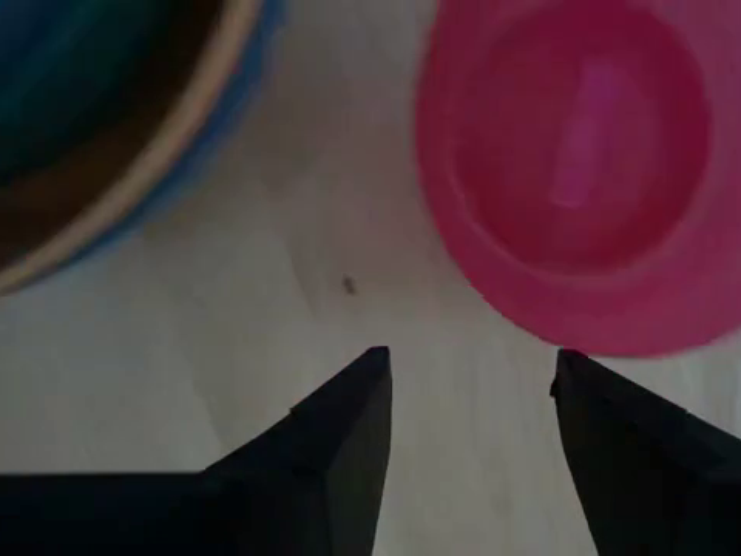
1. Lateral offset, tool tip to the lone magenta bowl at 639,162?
Looks like 6.4 cm right.
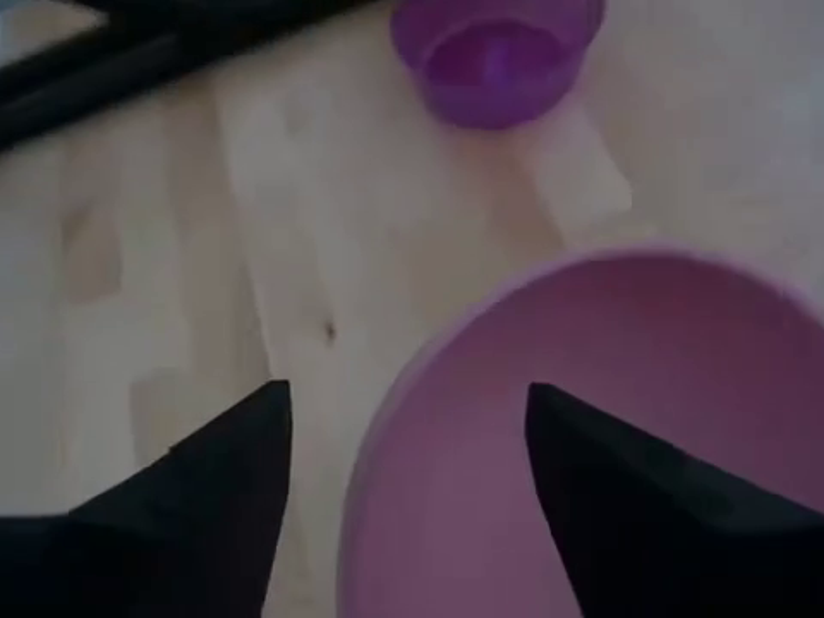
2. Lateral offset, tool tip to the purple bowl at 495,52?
Looks like 8.4 cm right.
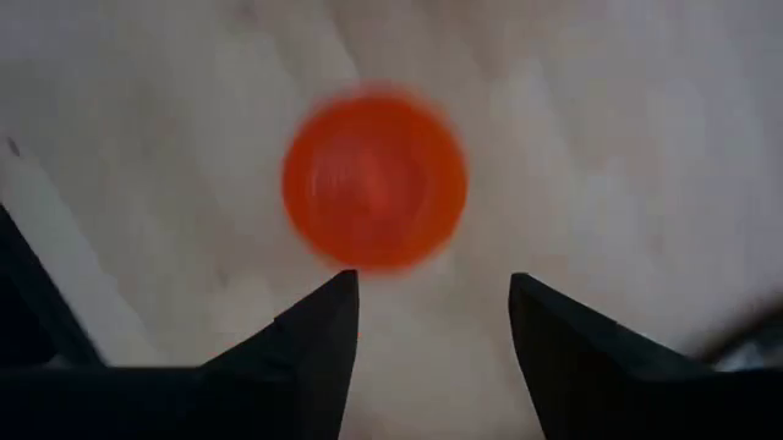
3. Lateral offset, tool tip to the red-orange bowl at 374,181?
Looks like 2.5 cm left.
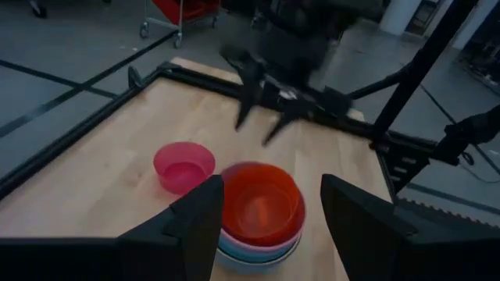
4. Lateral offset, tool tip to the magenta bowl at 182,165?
Looks like 15.7 cm left.
